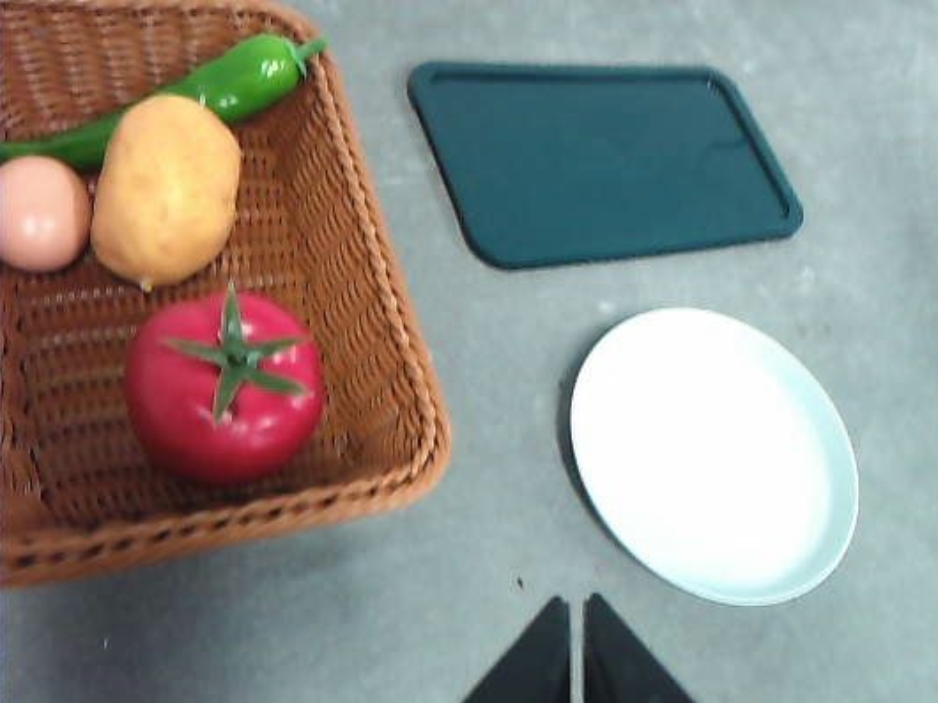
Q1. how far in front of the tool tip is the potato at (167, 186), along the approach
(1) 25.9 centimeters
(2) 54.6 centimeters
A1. 1

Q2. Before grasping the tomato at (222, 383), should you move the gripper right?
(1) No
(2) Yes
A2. 1

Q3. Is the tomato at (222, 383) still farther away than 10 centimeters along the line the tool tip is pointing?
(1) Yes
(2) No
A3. 1

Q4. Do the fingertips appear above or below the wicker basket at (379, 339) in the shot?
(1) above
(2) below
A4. 2

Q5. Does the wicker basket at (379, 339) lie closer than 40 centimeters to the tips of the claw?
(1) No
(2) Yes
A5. 2

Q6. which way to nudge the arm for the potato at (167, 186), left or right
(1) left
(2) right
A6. 1

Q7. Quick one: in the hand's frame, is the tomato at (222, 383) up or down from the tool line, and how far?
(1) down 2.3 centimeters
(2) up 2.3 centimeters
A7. 1

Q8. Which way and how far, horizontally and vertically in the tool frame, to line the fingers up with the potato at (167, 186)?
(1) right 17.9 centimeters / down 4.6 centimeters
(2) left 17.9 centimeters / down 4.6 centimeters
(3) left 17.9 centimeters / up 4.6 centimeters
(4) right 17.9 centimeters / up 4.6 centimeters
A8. 3

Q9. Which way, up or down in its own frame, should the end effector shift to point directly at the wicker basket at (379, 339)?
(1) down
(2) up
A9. 1

